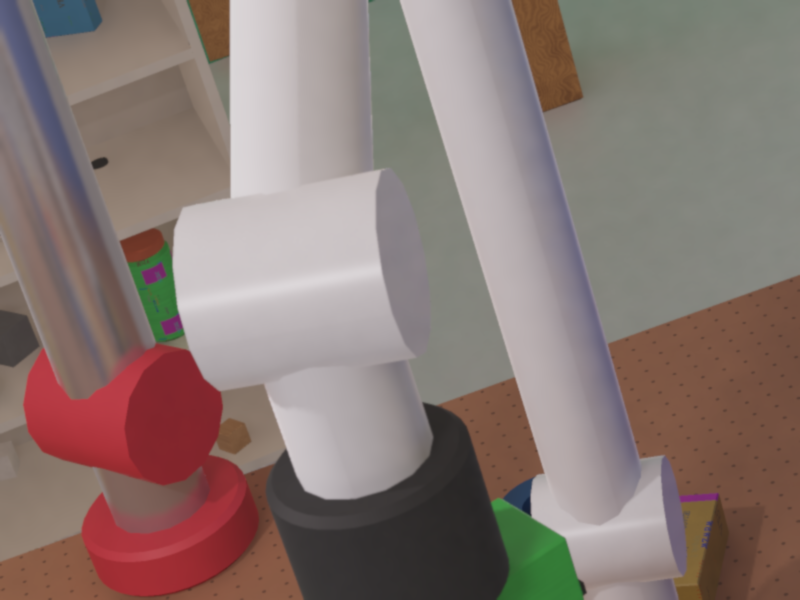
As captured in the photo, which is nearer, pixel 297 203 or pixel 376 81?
pixel 297 203

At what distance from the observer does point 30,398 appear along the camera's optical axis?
152.2 centimetres

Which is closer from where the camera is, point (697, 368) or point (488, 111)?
point (488, 111)

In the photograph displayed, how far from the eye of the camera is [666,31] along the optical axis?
13.630ft

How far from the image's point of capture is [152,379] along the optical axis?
1.481 m

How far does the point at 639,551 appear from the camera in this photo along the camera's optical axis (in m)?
1.219

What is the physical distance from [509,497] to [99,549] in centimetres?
25.9

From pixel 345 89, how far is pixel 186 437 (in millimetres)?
731

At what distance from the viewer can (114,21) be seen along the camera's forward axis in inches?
126.75

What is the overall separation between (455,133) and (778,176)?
2584mm

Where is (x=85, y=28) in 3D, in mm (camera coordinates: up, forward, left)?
(352, 3210, 407)

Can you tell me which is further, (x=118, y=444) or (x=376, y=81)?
(x=376, y=81)

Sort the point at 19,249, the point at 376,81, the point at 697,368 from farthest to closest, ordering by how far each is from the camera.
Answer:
the point at 376,81, the point at 697,368, the point at 19,249

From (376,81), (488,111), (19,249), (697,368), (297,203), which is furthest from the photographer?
(376,81)

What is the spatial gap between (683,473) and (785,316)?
6.66 inches

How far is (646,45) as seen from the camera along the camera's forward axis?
4.130 metres

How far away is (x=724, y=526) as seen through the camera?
1427mm

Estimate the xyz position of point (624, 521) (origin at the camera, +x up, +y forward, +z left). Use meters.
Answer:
(-0.109, 1.218, -0.110)

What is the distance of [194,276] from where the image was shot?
0.768 metres

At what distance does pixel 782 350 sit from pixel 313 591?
80.9cm

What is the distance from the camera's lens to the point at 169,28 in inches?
123.95

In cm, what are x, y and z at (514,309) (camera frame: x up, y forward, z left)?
(-0.4, 116.0, -5.4)

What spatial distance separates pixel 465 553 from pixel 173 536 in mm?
735
